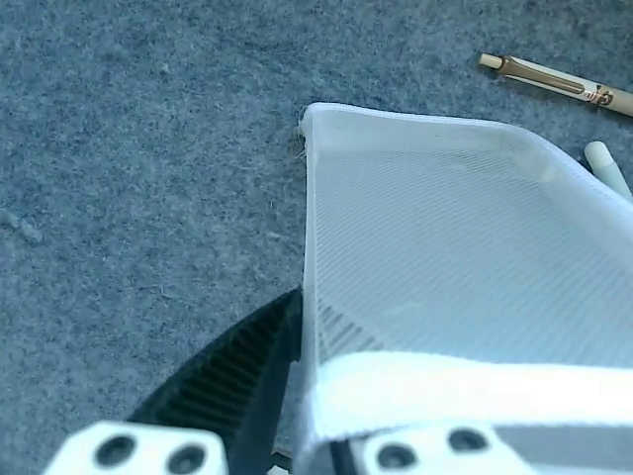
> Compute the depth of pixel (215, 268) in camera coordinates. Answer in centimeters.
27.3 cm
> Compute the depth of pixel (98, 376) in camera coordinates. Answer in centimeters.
27.1 cm
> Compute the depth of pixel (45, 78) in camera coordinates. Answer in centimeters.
26.5 cm
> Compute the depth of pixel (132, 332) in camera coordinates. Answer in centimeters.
27.1 cm
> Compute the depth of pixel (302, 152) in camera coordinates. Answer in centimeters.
27.3 cm
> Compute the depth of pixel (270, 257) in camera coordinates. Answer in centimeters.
27.9 cm
